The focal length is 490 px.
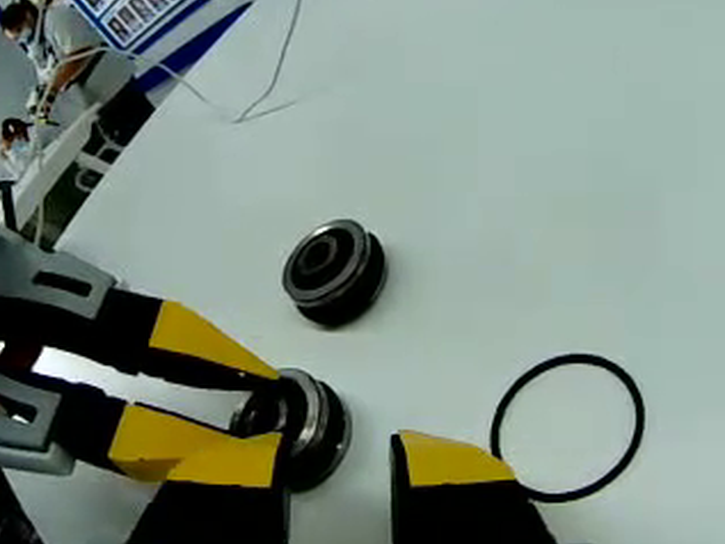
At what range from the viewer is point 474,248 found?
180 millimetres

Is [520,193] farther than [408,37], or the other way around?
[408,37]

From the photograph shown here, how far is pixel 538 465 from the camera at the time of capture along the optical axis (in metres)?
0.119

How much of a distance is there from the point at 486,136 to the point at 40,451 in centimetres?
22.1

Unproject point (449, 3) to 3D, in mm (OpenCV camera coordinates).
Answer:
(71, -210, 337)

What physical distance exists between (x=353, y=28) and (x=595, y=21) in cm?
26.5

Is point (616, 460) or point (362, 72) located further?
point (362, 72)

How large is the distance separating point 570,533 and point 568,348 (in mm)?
55

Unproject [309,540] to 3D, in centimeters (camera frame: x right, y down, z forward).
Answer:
(-1.6, 8.8, 14.1)

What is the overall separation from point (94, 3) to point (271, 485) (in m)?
3.725

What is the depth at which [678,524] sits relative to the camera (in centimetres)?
8.7

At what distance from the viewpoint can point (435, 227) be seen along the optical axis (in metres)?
0.199

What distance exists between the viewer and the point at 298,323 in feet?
0.688

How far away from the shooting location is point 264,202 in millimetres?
299

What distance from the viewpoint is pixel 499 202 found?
18.6cm

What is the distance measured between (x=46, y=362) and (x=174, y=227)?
176 mm

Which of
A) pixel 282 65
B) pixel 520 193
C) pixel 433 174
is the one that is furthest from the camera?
pixel 282 65

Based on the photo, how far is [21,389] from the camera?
5.03 inches

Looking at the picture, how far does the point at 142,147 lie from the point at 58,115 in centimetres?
180.6

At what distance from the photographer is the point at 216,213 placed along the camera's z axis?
331mm

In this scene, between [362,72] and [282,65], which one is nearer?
[362,72]

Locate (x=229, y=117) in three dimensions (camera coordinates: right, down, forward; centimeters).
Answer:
(-13.4, -15.4, 45.8)

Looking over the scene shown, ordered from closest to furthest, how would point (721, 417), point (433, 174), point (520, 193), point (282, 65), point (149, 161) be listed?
point (721, 417)
point (520, 193)
point (433, 174)
point (282, 65)
point (149, 161)
